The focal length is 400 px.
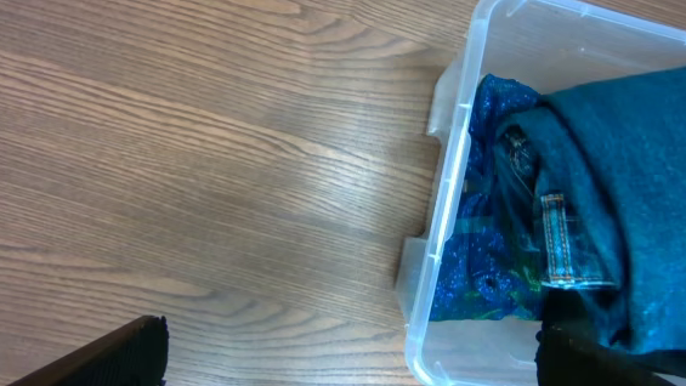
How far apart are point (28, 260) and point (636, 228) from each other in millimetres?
500

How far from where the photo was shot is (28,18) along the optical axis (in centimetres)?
36.3

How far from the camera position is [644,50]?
28.2 cm

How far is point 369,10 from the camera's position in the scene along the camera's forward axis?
0.387 m

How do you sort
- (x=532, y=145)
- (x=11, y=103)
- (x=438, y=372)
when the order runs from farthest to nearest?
(x=11, y=103), (x=532, y=145), (x=438, y=372)

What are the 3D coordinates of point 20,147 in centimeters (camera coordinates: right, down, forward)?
(-29.2, -4.1, 36.4)

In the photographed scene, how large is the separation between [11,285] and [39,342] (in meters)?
0.058

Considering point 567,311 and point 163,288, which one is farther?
point 163,288

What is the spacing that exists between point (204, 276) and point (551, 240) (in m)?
0.302

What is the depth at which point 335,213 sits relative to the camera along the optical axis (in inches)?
15.20

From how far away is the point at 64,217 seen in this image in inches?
14.45

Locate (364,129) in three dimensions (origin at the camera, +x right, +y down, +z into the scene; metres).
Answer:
(0.022, -0.062, 0.388)

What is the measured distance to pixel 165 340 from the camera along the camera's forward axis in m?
0.097

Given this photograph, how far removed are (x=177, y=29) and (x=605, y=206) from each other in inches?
15.33

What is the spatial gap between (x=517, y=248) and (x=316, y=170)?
193 mm

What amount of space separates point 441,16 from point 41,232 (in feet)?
1.413

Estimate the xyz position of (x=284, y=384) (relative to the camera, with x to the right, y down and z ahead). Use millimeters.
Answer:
(-57, 188, 384)

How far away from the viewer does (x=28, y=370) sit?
0.366 meters

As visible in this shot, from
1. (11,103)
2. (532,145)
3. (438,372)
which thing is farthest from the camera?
(11,103)

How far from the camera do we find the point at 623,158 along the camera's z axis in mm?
272

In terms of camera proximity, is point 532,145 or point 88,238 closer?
point 532,145

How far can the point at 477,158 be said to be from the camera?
32.1 cm
